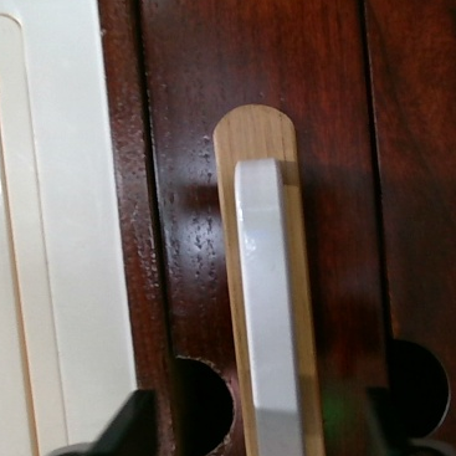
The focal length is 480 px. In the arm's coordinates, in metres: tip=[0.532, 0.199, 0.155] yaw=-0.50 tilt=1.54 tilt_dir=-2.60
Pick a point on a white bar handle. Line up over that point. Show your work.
White bar handle: pixel (269, 346)
Spot straight below the gripper: (302, 378)
Offset right in the image ≈ -0.008 m
Offset up in the image ≈ 0.022 m
Image right, in the arm's axes = (cos(yaw), sin(yaw)) = (cos(-0.50), sin(-0.50)) = (0.878, -0.479)
Image up, in the arm's axes = (-sin(yaw), cos(yaw)) = (0.479, 0.878)
Move = offset right × image right + offset up × image up = -0.008 × (0.878, -0.479) + 0.022 × (0.479, 0.878) = (0.004, 0.023) m
Target = tip + move = (0.532, 0.199) + (0.004, 0.023) = (0.536, 0.222) m
Distance to move = √(0.004² + 0.023²) = 0.023 m
Lined up to begin with (within 0.02 m)? 0.023 ≥ 0.02, so no
